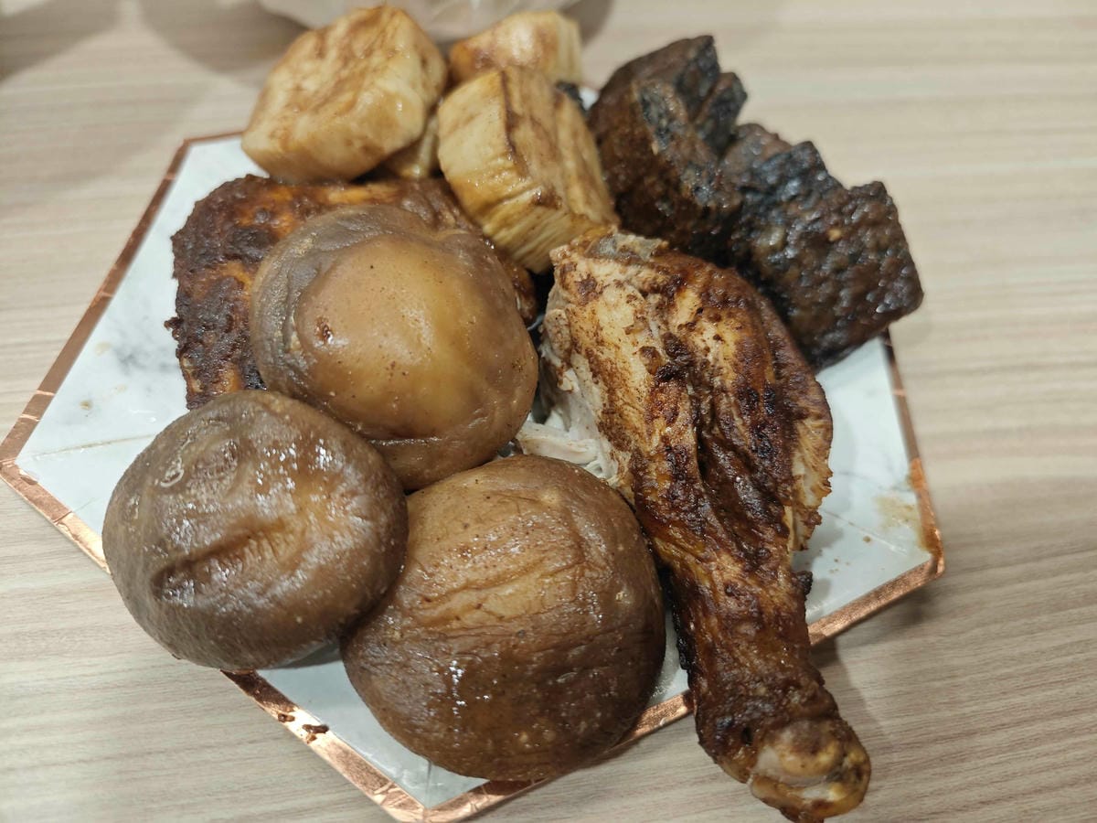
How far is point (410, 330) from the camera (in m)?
0.140
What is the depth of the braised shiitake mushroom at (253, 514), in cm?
14.0
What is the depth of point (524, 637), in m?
0.121
